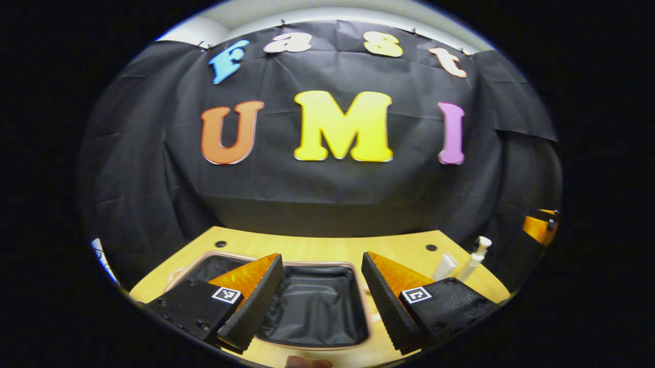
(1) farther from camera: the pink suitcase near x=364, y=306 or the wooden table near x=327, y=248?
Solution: The wooden table.
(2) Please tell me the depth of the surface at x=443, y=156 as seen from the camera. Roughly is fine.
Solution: 20 in.
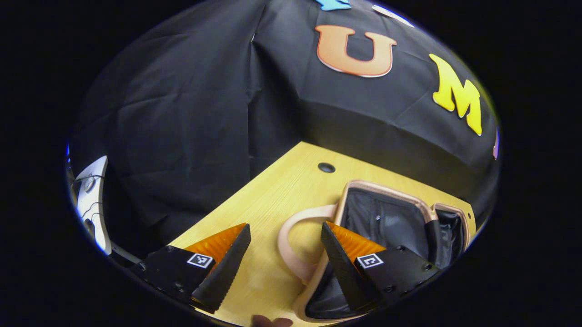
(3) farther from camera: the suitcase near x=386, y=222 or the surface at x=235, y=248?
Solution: The suitcase near x=386, y=222.
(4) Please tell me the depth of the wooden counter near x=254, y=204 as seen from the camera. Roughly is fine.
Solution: 8 in.
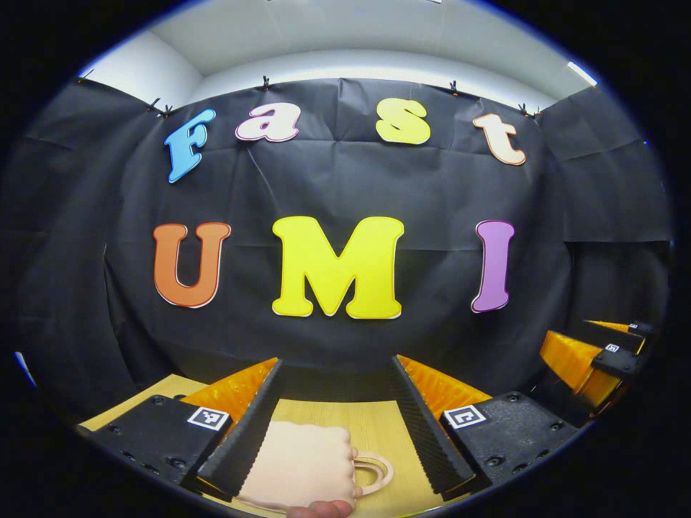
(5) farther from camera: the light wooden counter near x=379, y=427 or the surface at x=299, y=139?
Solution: The surface at x=299, y=139.
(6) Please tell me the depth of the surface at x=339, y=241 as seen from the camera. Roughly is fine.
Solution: 22 in.
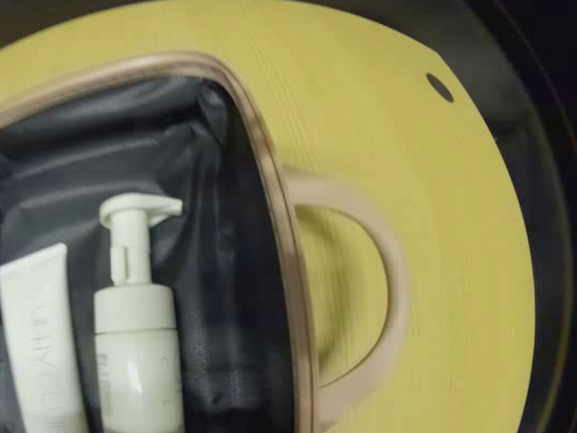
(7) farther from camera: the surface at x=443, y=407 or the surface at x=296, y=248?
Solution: The surface at x=443, y=407.
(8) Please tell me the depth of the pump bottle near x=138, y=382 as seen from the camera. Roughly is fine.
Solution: 5 in.
